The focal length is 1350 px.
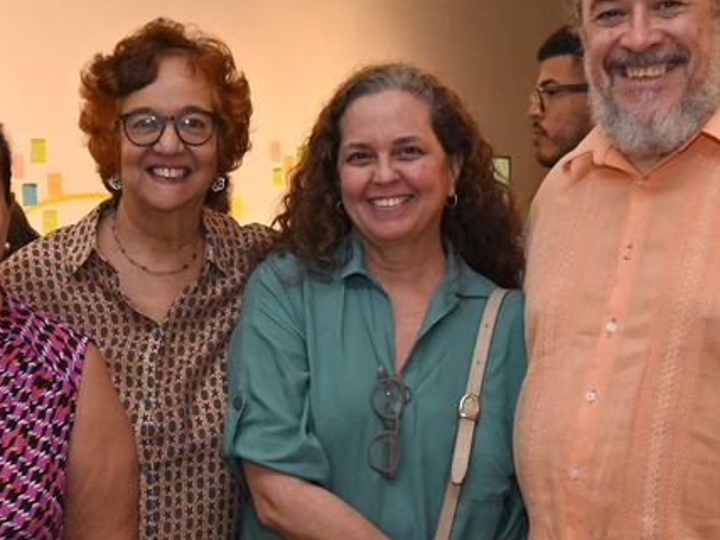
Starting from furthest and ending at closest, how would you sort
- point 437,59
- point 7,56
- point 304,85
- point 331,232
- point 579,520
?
point 437,59
point 304,85
point 7,56
point 331,232
point 579,520

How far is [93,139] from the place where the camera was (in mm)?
2535

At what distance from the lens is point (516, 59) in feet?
29.7

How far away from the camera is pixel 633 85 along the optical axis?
2087 millimetres

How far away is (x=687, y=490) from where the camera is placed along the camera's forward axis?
1932 mm

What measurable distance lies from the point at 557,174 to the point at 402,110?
0.93 feet

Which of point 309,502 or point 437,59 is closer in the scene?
point 309,502

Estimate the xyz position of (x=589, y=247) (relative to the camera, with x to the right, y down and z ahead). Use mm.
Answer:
(354, -35, 2110)

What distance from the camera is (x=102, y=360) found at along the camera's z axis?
2.08m

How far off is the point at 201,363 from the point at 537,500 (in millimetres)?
666

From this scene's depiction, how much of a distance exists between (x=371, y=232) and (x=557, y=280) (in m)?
0.34

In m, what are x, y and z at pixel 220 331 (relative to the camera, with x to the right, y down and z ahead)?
(-0.25, 0.11, 2.45)

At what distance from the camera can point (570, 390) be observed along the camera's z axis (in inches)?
80.1

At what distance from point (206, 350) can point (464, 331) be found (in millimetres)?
470

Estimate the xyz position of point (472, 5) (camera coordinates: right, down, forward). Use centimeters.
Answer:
(69, -162, 845)

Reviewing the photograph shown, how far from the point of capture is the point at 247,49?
20.1 ft

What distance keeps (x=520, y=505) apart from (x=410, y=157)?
2.02 feet

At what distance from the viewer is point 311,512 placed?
2143 millimetres

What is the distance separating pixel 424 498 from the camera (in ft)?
7.22

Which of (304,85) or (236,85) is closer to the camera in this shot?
(236,85)

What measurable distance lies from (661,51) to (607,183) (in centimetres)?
22

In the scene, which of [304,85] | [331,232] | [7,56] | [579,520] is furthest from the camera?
[304,85]

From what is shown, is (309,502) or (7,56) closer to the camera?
(309,502)
